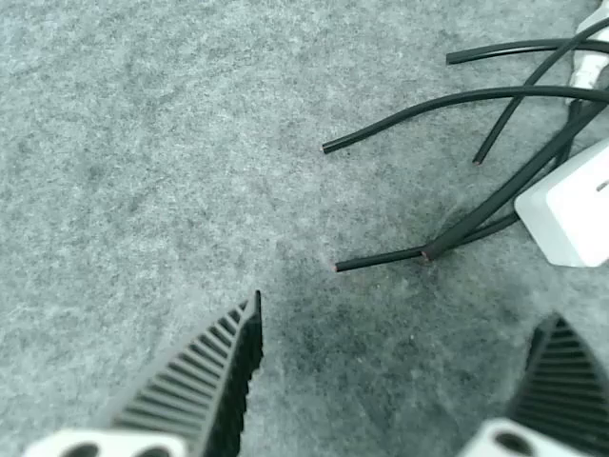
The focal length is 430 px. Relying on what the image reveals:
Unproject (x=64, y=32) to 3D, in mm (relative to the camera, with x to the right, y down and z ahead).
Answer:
(-106, -87, 191)

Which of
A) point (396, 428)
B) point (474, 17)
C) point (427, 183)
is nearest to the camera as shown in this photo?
point (396, 428)

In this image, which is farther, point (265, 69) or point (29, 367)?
point (265, 69)

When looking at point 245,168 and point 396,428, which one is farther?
point 245,168

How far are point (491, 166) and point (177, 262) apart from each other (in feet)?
0.413

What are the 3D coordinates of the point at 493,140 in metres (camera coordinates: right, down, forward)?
(0.075, -0.035, 0.169)

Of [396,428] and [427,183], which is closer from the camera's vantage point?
[396,428]

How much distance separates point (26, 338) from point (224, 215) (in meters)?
0.082

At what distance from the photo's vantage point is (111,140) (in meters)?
0.175

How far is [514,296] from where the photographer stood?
0.153 m

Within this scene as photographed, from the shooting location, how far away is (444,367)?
14.7 centimetres

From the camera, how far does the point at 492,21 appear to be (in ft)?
0.615

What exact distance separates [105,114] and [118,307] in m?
0.080

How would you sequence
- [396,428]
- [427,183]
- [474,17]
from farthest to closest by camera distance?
[474,17] > [427,183] > [396,428]

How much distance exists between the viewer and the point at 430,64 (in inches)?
7.15

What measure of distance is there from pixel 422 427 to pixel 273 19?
0.567ft

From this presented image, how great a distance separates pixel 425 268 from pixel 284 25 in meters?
0.121

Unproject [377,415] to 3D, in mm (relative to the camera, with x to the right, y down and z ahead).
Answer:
(25, 62, 143)

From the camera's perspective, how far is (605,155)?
143 mm

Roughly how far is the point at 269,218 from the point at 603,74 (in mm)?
151

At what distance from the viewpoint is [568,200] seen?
140mm

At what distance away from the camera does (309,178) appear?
168mm

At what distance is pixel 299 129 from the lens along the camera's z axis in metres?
0.175
